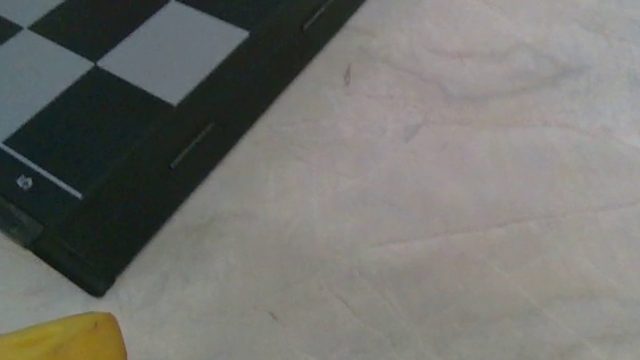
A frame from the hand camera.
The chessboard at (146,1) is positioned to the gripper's left.
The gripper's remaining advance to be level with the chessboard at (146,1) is 0.140 metres.
